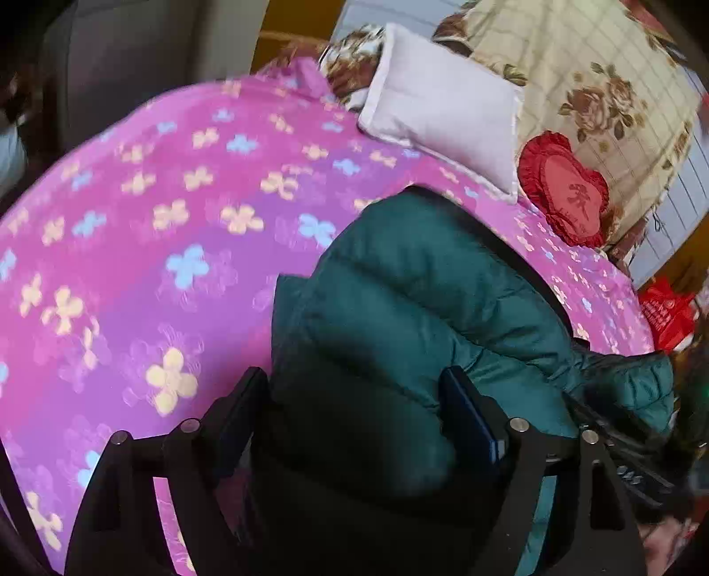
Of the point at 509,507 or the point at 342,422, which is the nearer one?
the point at 509,507

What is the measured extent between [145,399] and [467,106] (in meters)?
0.691

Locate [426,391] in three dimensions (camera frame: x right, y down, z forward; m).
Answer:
(0.030, 0.039, 0.105)

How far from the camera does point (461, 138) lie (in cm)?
46.9

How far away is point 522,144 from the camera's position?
0.634 metres

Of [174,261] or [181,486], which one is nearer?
[181,486]

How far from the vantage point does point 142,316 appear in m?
0.149

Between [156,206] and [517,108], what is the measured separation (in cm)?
85.4

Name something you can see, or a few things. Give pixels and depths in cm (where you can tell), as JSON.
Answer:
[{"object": "dark teal puffer jacket", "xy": [421, 301]}, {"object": "pink flowered bedspread", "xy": [146, 248], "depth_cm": 17.7}, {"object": "red heart cushion", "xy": [567, 191], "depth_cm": 62.3}, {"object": "white pillow", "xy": [443, 111], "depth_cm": 44.6}, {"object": "floral quilt", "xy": [589, 80]}]

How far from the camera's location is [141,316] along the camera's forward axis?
0.487 ft

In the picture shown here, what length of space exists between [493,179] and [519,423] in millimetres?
617

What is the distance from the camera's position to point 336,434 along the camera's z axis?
0.090 metres

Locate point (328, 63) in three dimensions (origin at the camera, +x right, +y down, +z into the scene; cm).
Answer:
(-7.1, -63.0, 53.0)

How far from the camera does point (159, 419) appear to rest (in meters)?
0.119

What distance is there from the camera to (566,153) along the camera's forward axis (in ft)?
1.967

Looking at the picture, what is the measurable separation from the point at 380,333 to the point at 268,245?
5.88 inches

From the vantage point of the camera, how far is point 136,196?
201 millimetres

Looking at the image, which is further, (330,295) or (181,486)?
(330,295)
